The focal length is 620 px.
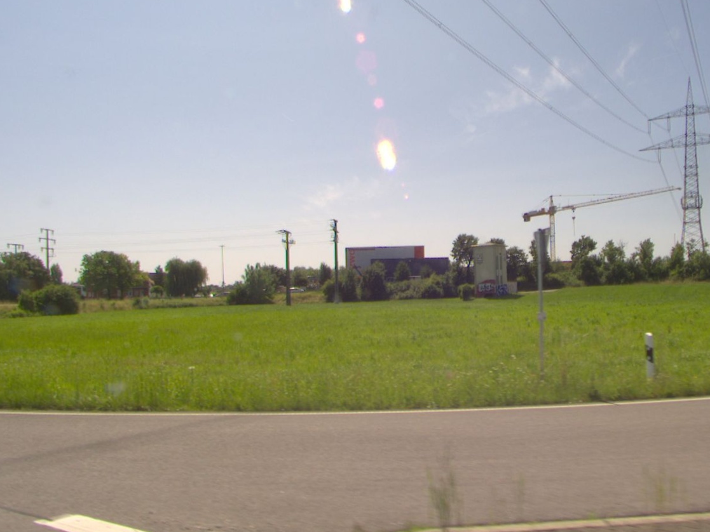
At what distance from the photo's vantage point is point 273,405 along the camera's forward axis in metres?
9.48

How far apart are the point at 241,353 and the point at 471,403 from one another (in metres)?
12.1

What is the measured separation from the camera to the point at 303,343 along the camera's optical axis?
984 inches

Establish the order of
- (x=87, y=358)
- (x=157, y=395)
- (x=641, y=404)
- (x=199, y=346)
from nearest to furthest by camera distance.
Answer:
(x=641, y=404), (x=157, y=395), (x=87, y=358), (x=199, y=346)

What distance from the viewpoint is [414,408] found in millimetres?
9298

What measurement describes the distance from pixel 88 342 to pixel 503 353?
18974mm

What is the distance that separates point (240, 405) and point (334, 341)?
15822mm

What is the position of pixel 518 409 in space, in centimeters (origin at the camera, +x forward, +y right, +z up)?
(889, 242, -203)

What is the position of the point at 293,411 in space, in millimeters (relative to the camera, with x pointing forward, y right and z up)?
(9321, -881, -2072)

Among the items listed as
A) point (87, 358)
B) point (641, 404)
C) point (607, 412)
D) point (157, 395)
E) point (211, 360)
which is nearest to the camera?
point (607, 412)

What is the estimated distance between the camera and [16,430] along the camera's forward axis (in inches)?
323

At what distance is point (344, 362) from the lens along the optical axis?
17.4 m

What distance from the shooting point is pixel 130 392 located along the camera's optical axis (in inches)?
404

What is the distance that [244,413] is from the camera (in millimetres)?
9150

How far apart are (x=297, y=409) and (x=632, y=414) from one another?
15.9ft

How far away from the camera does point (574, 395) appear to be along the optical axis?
971 centimetres

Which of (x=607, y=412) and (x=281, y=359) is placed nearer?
(x=607, y=412)

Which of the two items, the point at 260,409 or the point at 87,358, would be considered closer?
the point at 260,409

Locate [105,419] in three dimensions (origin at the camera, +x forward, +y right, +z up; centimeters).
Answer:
(897, -339, -203)

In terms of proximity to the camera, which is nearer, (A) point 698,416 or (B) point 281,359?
(A) point 698,416

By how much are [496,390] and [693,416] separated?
2877mm

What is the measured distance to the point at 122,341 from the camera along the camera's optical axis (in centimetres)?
2885

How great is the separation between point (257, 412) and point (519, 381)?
4500 mm
